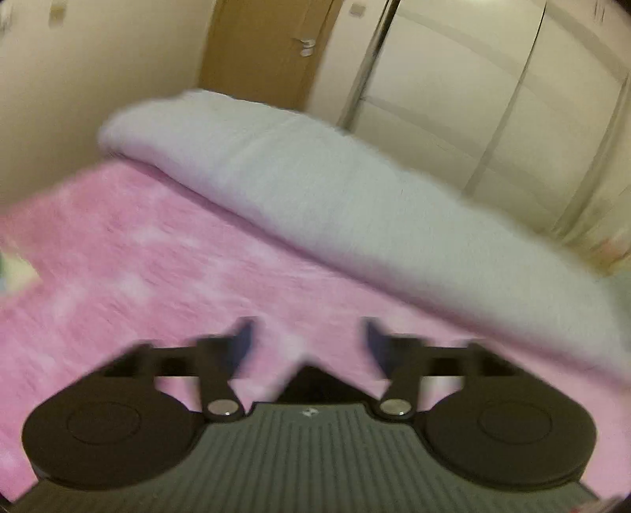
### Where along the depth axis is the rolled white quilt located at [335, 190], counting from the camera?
24.9 inches.

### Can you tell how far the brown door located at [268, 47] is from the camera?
59.2 inches.

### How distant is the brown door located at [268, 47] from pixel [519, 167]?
65.1 inches.

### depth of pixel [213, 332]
16.0 inches.

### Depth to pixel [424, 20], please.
42.6 inches.

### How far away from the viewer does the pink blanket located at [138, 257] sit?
17.8 inches.

